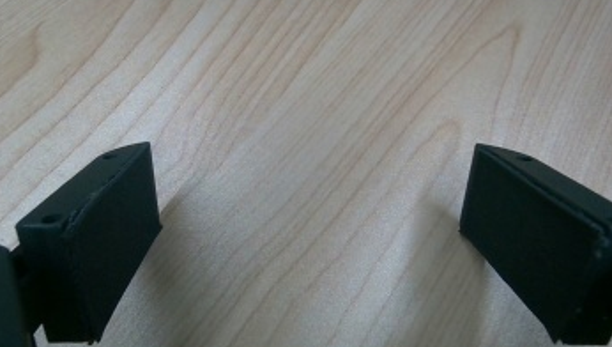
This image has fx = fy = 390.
Q: From pixel (167, 78), how far is pixel (211, 30) (millimetres)?
A: 24 millimetres
Q: From pixel (390, 273), how far is pixel (276, 105) (millimetres)?
A: 58 millimetres
Q: From pixel (508, 339), how far is pixel (568, 289) (millimetres)?
A: 33 millimetres
Q: Work out whether pixel (508, 339) or pixel (568, 289) is the more distant one.
A: pixel (508, 339)
Q: How far back from the lens is pixel (167, 78) (millimetres)?
A: 119 millimetres
Q: Pixel (211, 30) vs pixel (52, 266): is the first one farther from the camera? Reply YES or NO.
A: YES
Q: Camera-to-pixel (390, 273) range (millimetres)?
A: 99 millimetres
Q: Let me know the depth of pixel (276, 105). (Unit: millimetres)
A: 117 millimetres
